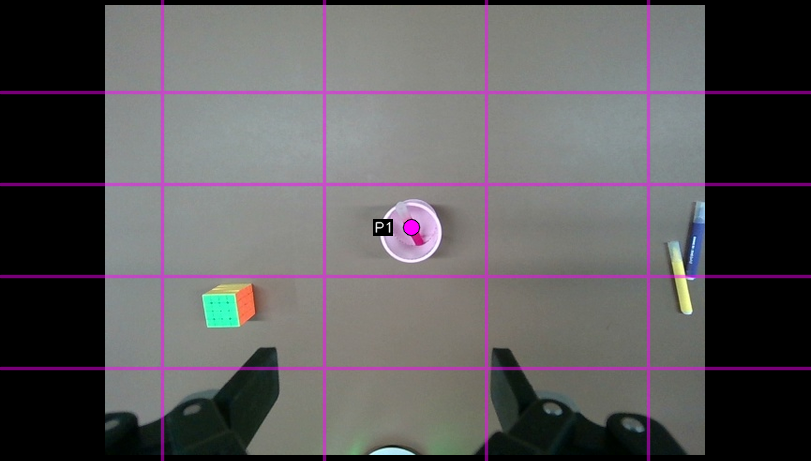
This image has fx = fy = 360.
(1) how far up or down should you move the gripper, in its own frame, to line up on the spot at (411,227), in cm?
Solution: Go 3.7 centimeters up.
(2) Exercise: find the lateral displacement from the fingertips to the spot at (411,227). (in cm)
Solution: My estimate is 1.5 centimeters to the right.
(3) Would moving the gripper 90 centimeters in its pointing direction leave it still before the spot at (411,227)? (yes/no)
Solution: No.
